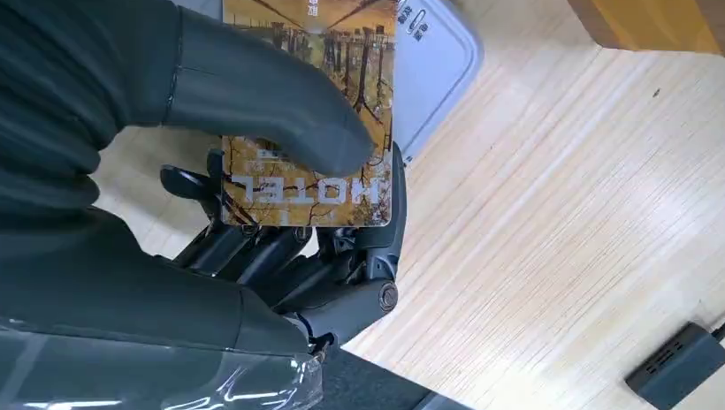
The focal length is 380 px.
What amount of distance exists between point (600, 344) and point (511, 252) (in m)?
0.129

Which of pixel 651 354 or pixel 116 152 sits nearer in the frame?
pixel 116 152

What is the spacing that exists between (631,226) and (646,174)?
35 millimetres

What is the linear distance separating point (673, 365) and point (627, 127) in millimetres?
203

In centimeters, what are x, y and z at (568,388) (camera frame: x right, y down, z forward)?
(16.0, 14.2, 29.2)

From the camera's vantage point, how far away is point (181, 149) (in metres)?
0.169

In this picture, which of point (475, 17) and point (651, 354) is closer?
point (475, 17)

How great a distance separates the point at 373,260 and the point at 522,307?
0.516 ft

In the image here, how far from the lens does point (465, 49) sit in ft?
0.553

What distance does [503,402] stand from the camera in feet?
0.923

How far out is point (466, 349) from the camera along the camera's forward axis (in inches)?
9.80

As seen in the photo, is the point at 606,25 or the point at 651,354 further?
the point at 651,354

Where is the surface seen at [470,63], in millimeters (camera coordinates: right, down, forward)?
(48, -63, 171)

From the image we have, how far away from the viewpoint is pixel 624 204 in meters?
0.229

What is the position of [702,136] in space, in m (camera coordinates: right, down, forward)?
(0.199, -0.040, 0.221)

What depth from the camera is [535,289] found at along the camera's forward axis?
0.241 m

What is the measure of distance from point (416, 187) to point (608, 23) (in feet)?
0.360

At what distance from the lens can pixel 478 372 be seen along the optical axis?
261mm

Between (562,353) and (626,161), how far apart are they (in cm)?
14.5

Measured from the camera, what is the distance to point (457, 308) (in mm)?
232

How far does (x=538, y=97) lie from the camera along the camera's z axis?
0.622 feet
